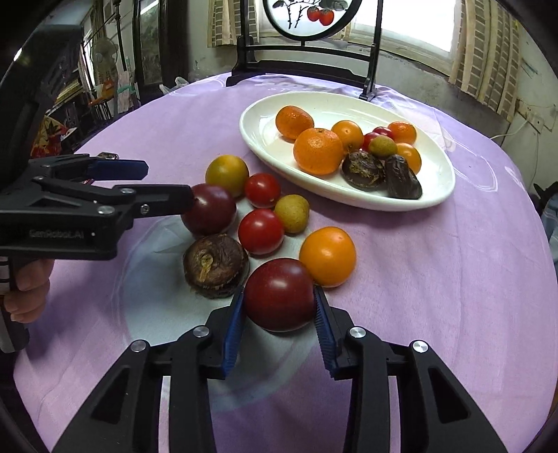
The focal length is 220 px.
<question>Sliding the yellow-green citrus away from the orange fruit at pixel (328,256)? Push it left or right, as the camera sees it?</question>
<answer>Left</answer>
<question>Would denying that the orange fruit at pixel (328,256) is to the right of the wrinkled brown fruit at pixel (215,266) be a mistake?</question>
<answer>Yes</answer>
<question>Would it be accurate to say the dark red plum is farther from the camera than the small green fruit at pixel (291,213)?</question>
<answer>No</answer>
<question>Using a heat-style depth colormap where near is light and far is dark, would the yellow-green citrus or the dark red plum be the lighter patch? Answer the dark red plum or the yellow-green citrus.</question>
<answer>The dark red plum</answer>
